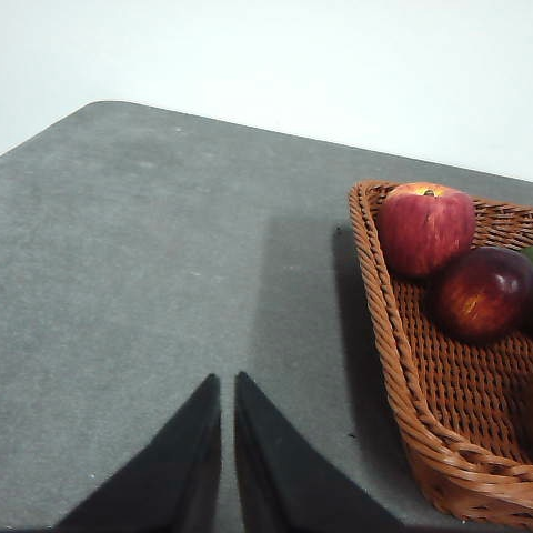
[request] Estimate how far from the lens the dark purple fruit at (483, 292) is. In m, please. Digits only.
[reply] 0.313
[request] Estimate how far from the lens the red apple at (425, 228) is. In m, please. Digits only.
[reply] 0.359
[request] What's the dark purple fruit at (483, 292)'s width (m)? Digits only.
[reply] 0.068
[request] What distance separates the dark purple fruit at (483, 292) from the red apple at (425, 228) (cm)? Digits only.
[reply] 6.5
